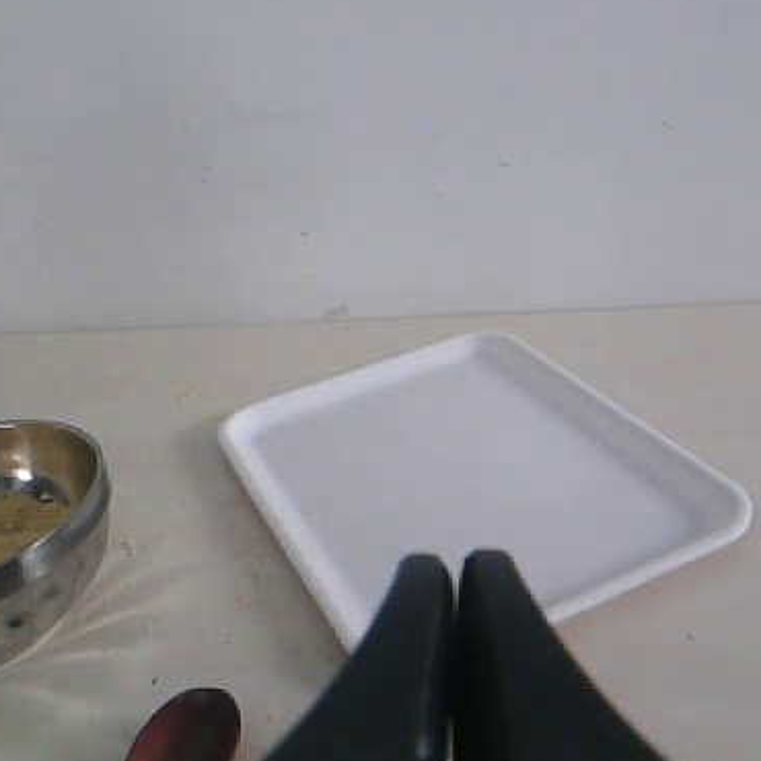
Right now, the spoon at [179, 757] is 30 cm from the gripper tips.
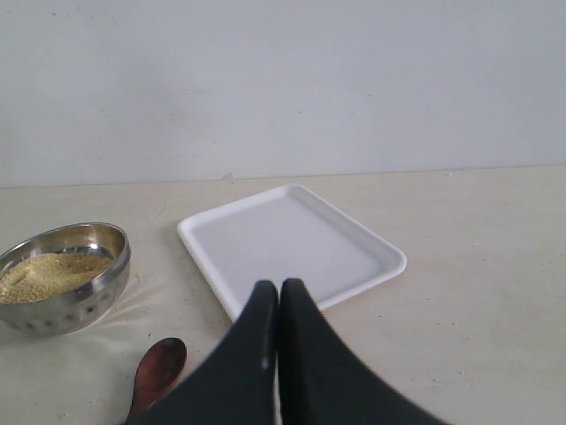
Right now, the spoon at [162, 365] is 30 cm from the gripper tips.
